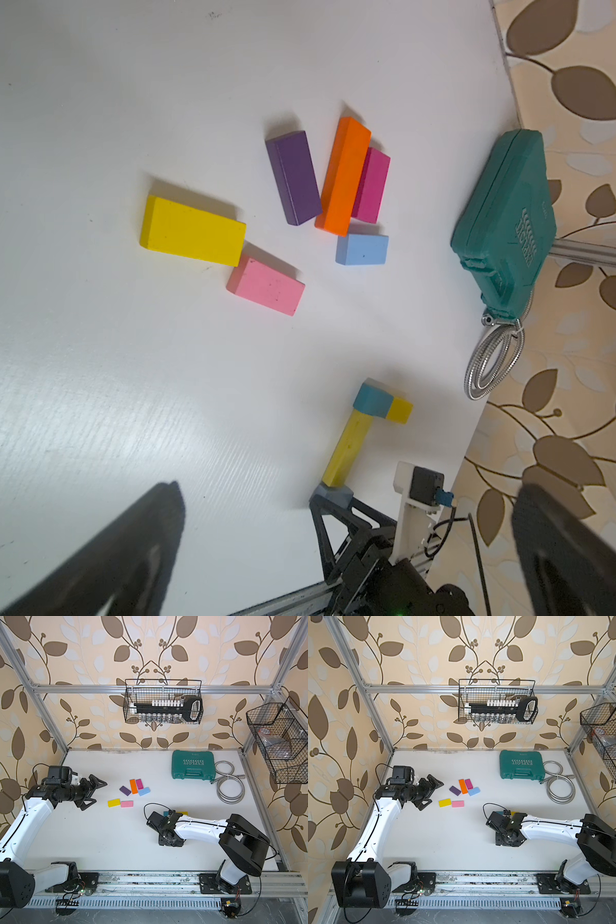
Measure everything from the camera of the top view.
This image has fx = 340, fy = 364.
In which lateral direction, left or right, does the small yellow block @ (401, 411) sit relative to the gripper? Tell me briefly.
Hmm, right.

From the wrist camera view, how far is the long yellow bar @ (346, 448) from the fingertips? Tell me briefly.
Around 33.0 centimetres, I'd say.

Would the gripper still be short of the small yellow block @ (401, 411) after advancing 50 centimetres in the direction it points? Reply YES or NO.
NO

